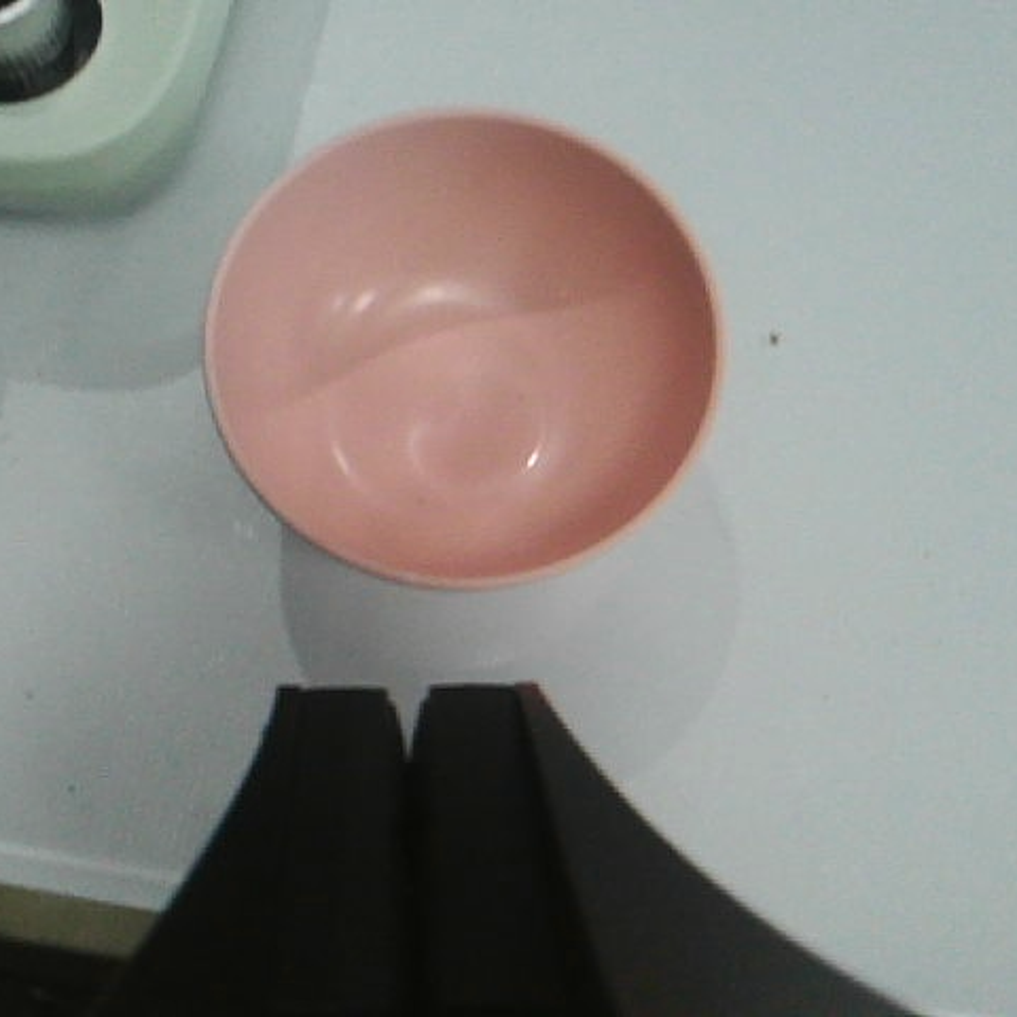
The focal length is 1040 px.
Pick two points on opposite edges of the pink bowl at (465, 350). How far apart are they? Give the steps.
Real size ≈ 13.2 cm
Edge pixels: (206, 349), (719, 349)
Apparent size = 719 - 206 = 513 px
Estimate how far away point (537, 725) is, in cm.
10.0
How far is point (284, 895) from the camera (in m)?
0.077
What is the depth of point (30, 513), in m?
0.320
